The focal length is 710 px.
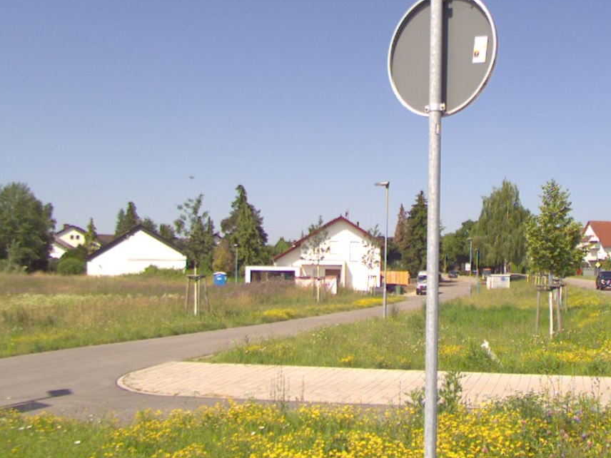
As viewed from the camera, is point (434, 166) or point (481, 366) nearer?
point (434, 166)

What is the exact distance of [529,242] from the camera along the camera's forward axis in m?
19.4

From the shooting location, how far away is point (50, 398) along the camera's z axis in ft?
32.7

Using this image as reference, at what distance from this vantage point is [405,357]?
12.1 meters

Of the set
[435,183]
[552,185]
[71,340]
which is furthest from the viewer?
[552,185]

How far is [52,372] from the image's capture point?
1213cm

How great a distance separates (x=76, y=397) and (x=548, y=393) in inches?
256

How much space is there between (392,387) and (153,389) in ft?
11.5

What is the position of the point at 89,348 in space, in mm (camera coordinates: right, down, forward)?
(-4661, 2525, 15786)

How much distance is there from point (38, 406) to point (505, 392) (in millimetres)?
6220

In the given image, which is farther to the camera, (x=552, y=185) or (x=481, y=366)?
(x=552, y=185)

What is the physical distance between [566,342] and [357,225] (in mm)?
65642

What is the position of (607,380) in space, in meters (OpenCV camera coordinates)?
(4.54, 2.18, 10.17)

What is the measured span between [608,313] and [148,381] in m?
21.3

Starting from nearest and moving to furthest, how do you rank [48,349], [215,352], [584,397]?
[584,397] → [215,352] → [48,349]

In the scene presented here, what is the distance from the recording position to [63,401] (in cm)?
973

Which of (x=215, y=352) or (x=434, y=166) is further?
(x=215, y=352)

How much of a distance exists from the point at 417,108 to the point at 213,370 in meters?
9.03

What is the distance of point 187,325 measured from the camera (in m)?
22.3

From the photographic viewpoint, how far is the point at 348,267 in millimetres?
79709

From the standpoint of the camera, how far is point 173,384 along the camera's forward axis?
10.9 metres

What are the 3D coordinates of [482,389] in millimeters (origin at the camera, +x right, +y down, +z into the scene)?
(2488, 2179, 9688)

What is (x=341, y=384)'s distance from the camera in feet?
34.6
